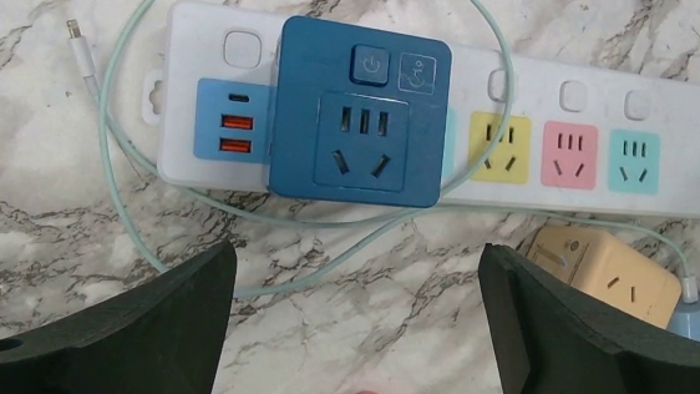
<question>In the camera image, which side of the pink outlet at (569, 144), left or right, is the one nearer the gripper?</question>
<answer>left</answer>
<question>In a 180-degree rotated copy of this photo, is the gripper to the left of the pink outlet at (569, 144)?</question>
<answer>no</answer>
<question>Swiping the teal outlet at (633, 166) away from the gripper: left or right, from the camera's view?</question>
<answer>right</answer>
